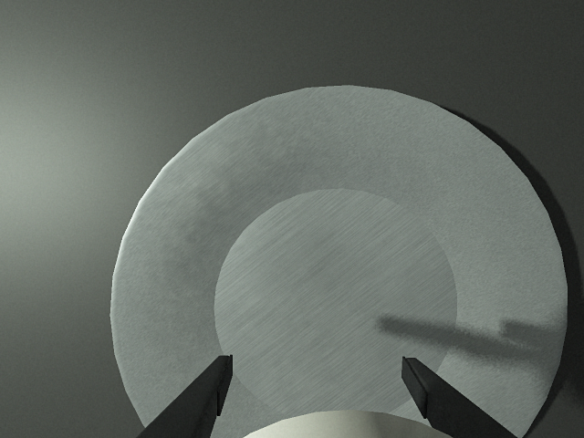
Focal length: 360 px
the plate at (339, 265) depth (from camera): 208 millimetres
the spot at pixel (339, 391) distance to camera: 215 millimetres
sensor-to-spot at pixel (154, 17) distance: 198 millimetres
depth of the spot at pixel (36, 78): 201 millimetres
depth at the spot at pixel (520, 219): 193 millimetres
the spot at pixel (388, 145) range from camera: 193 millimetres
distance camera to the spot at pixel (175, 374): 205 millimetres
